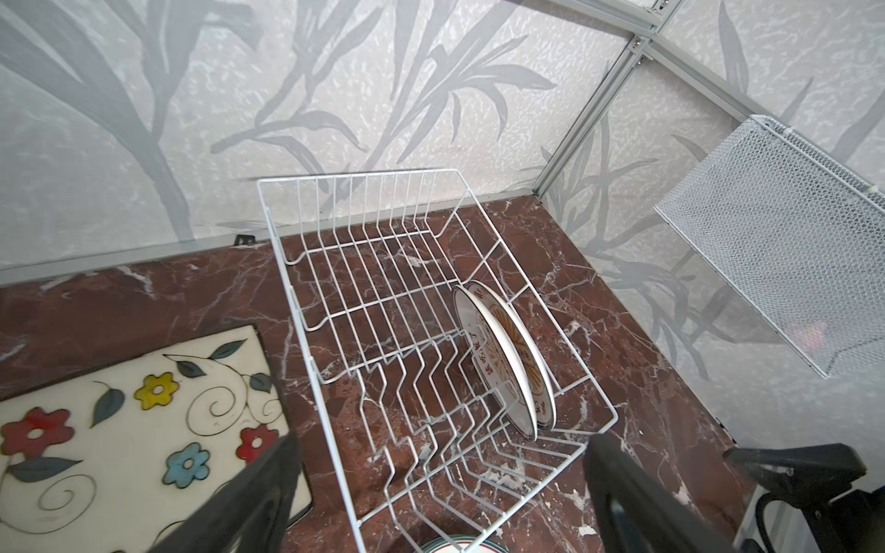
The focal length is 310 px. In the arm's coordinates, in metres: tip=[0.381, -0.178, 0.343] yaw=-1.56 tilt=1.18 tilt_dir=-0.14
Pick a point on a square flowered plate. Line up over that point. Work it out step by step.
Square flowered plate: pixel (124, 442)
Spot straight below the gripper: (347, 513)
Error right in the image ≈ -0.204 m
Error up in the image ≈ 0.053 m
Image right, in the arm's axes = (cos(yaw), sin(yaw)) = (cos(-1.56), sin(-1.56)) = (0.011, -1.000)
Image up, in the arm's axes = (-sin(yaw), cos(yaw)) = (1.000, 0.011)
Move = error right * image right + error up * image up = -0.204 * (0.011, -1.000) + 0.053 * (1.000, 0.011) = (0.051, 0.205) m
Goal = tip + move = (0.381, -0.178) + (0.051, 0.205) = (0.432, 0.027) m
Distance to move = sqrt(0.051^2 + 0.205^2) = 0.211 m
Lined up to begin with (within 0.02 m)? 0.211 >= 0.02, so no
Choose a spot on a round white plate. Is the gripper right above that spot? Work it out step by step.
Round white plate: pixel (505, 314)
Spot straight below the gripper: (347, 513)
Error right in the image ≈ 0.133 m
Error up in the image ≈ 0.166 m
Image right, in the arm's axes = (cos(yaw), sin(yaw)) = (cos(-1.56), sin(-1.56)) = (0.011, -1.000)
Image up, in the arm's axes = (-sin(yaw), cos(yaw)) = (1.000, 0.011)
Move = error right * image right + error up * image up = 0.133 * (0.011, -1.000) + 0.166 * (1.000, 0.011) = (0.167, -0.131) m
Goal = tip + move = (0.381, -0.178) + (0.167, -0.131) = (0.548, -0.309) m
Distance to move = sqrt(0.167^2 + (-0.131)^2) = 0.212 m
Lined up (within 0.02 m)? 0.212 >= 0.02, so no
